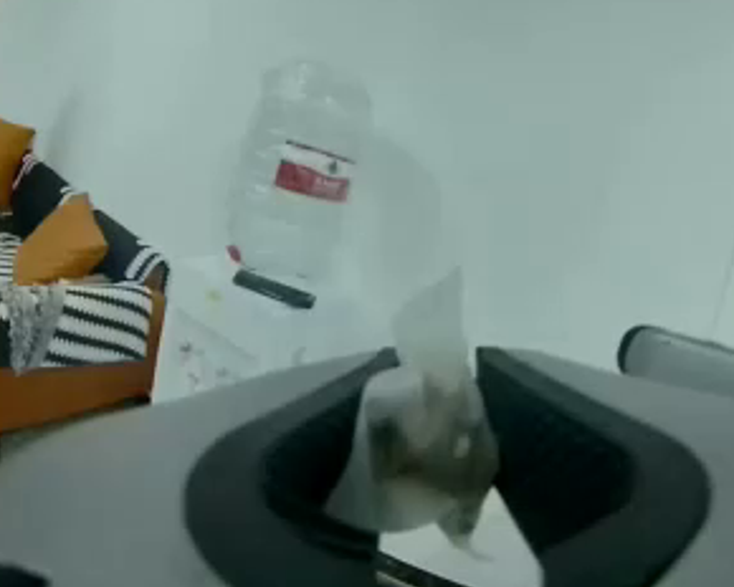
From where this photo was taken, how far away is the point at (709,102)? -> roughly 0.589 m
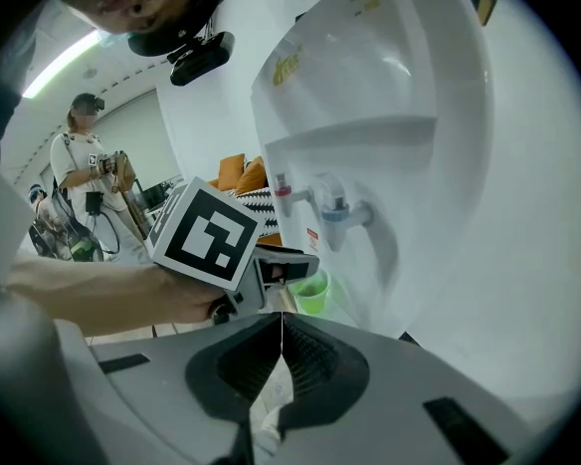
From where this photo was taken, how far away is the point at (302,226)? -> roughly 0.296 m
